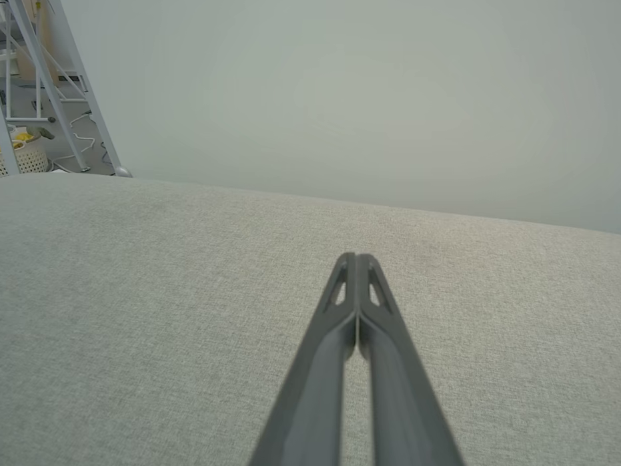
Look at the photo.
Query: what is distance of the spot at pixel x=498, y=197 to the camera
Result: roughly 58.1 cm
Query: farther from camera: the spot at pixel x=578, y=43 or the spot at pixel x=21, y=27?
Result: the spot at pixel x=21, y=27
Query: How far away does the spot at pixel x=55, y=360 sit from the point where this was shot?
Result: roughly 25.7 cm
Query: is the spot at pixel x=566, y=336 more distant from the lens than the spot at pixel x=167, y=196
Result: no
